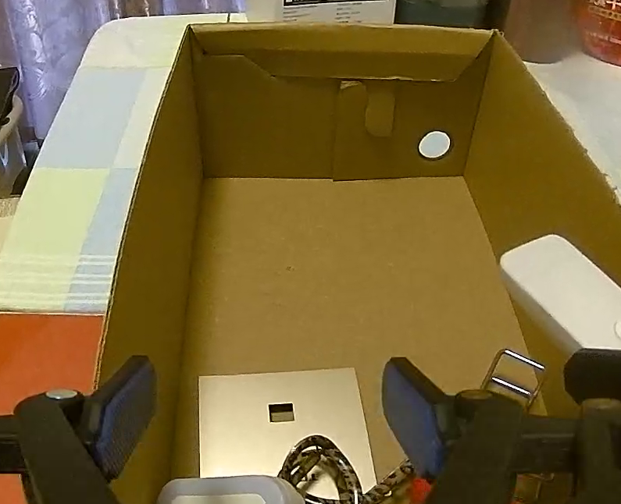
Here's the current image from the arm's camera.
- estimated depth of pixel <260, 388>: 0.300 m
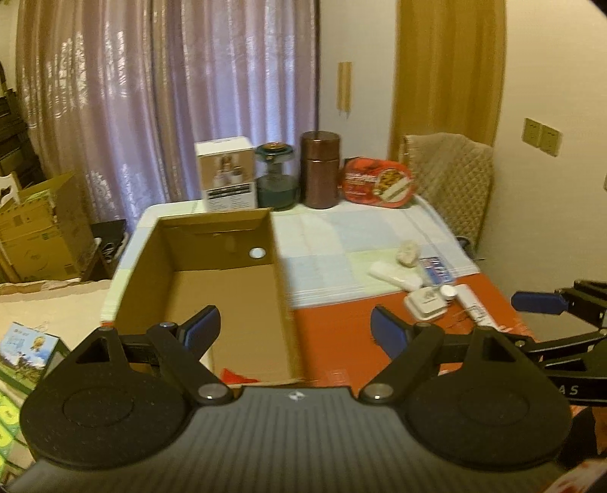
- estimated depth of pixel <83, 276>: 0.969 m
